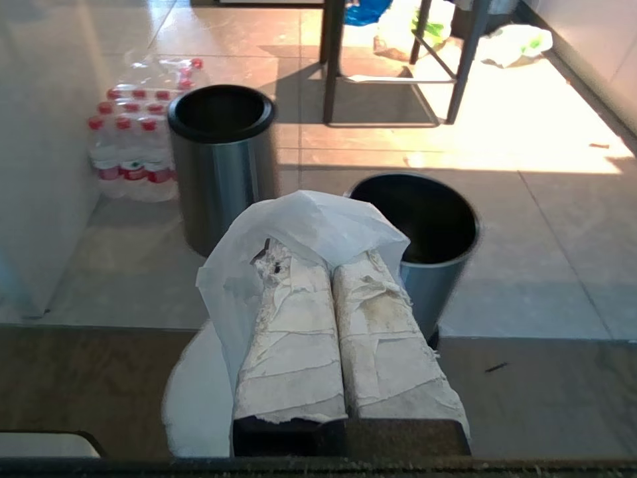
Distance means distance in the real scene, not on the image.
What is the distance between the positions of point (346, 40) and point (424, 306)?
1.56 meters

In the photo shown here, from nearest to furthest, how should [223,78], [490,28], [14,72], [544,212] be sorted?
[14,72], [544,212], [223,78], [490,28]

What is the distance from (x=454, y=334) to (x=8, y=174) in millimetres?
899

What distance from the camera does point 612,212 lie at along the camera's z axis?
3.934ft

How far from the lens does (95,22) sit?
1.05m

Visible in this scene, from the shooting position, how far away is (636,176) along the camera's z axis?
4.348 ft

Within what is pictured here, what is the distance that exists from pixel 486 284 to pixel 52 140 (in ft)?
3.25

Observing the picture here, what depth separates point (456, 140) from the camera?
1.39 meters

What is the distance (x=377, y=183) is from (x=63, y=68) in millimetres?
737

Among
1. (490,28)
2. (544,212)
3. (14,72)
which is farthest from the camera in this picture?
(490,28)

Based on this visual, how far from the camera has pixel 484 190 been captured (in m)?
1.22

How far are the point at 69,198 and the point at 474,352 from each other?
0.93 metres

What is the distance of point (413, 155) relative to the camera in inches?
51.92

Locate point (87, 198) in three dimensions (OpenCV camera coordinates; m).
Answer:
(-0.571, -0.100, 1.018)

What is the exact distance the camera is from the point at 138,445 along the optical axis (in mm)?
698

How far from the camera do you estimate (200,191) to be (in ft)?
2.77

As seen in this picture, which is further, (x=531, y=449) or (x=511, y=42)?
(x=511, y=42)

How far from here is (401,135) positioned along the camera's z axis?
54.80 inches

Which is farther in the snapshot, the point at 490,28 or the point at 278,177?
the point at 490,28

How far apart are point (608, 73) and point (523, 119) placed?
0.37 m

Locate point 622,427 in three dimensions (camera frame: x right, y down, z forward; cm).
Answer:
(53.6, 33.4, 79.8)

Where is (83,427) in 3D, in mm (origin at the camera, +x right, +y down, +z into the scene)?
(-409, 328, 713)

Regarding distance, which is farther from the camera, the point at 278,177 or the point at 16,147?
the point at 278,177
